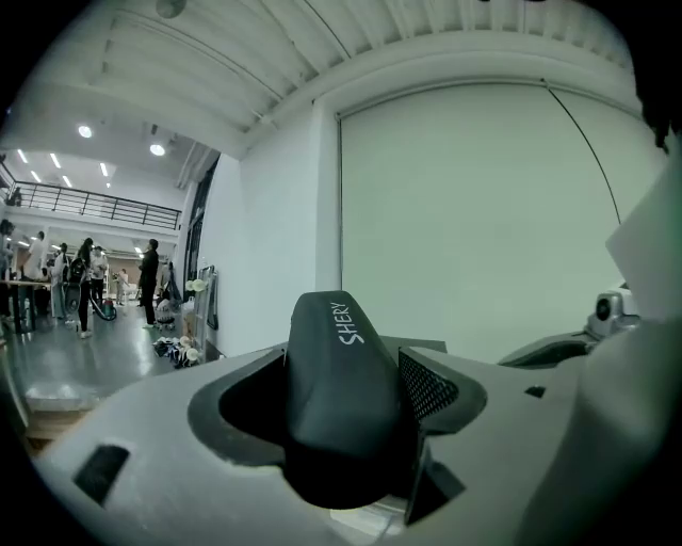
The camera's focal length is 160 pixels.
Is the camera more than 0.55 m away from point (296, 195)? Yes.
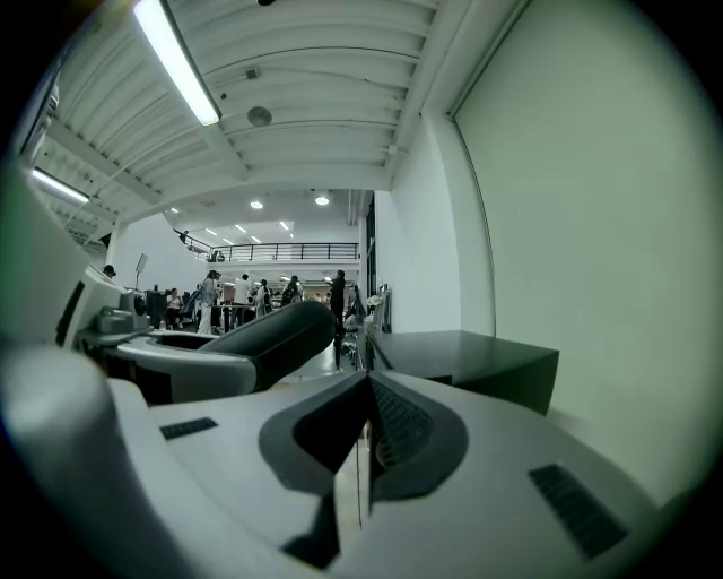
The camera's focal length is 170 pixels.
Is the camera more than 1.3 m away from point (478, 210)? No.
